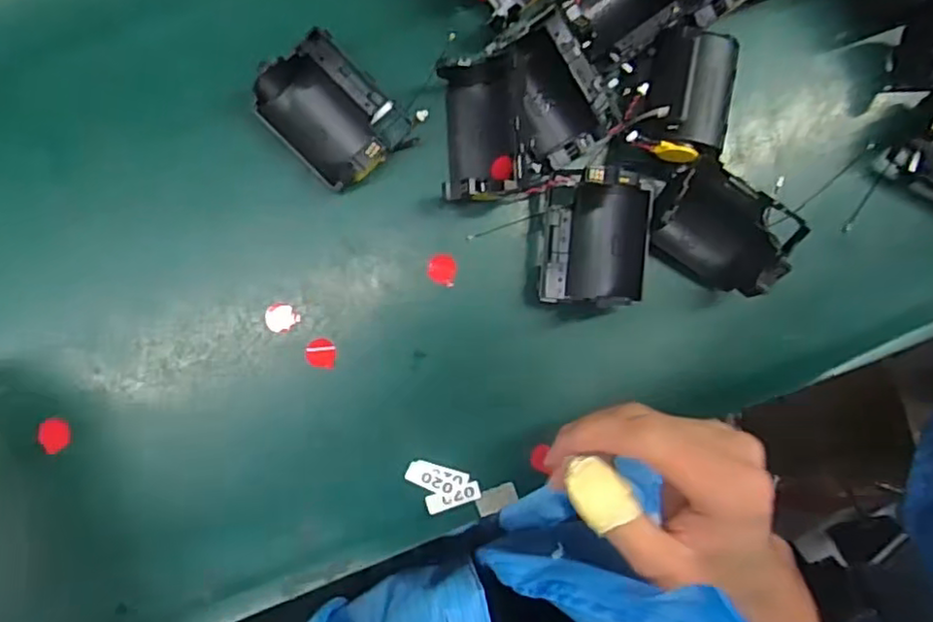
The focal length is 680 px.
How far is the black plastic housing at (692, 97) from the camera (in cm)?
36.5
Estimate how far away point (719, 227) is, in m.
0.350
